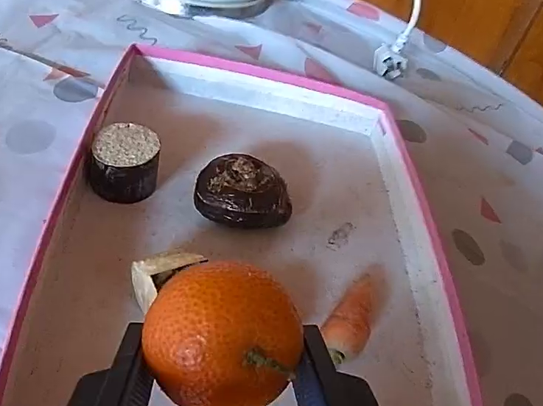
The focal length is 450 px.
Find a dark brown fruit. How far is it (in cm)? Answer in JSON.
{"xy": [242, 190], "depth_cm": 21.9}
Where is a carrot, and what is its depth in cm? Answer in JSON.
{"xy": [352, 312], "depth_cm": 19.1}
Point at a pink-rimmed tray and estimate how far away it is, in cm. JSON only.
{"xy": [428, 293], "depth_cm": 21.7}
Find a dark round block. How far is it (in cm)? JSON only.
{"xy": [124, 161], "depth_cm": 21.1}
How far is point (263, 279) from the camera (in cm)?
10.8
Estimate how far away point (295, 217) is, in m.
0.25
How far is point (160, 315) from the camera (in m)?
0.10
